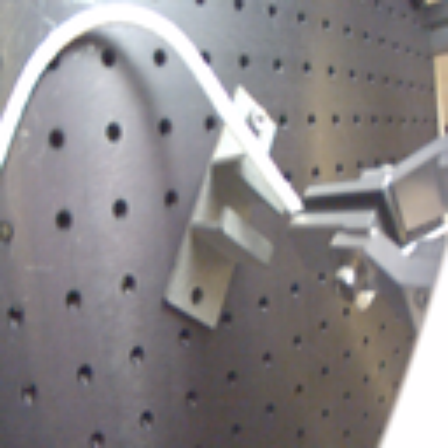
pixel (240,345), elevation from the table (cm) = 0
